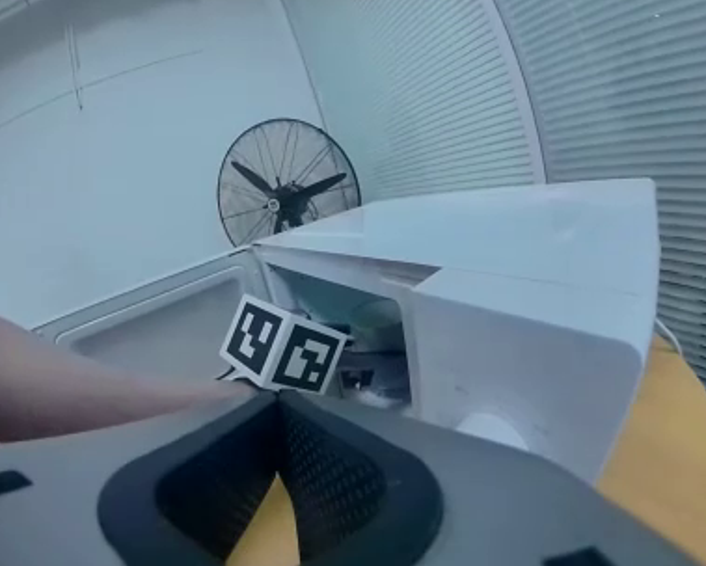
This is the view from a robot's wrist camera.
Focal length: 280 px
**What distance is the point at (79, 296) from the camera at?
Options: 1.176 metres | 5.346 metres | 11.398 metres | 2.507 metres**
1.176 metres

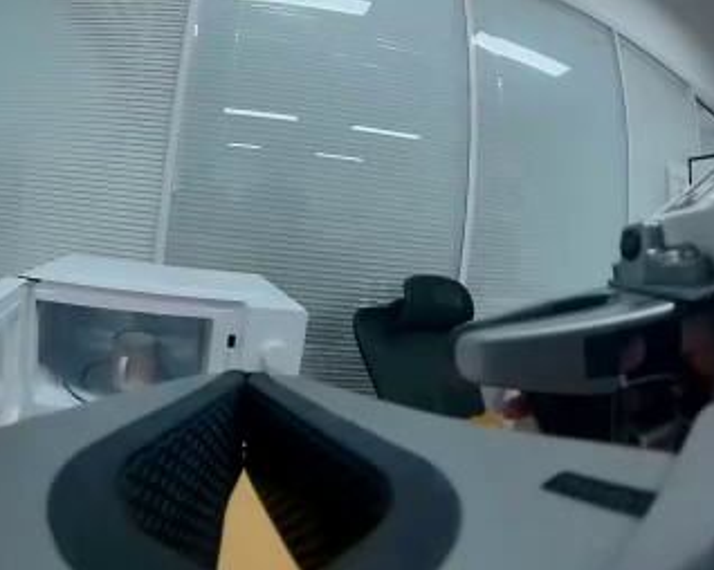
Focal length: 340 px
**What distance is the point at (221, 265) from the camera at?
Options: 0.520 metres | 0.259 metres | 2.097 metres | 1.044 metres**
1.044 metres

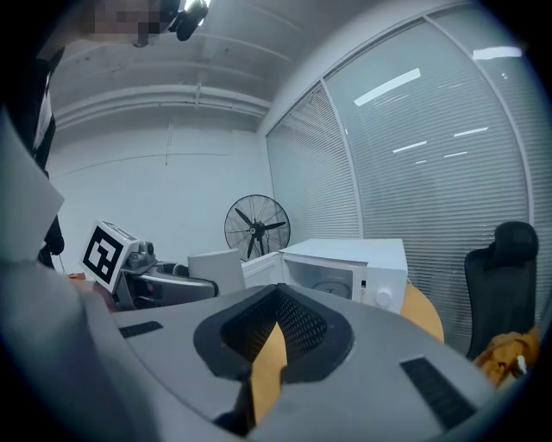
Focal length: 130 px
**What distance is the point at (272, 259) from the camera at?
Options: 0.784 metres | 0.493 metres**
0.493 metres

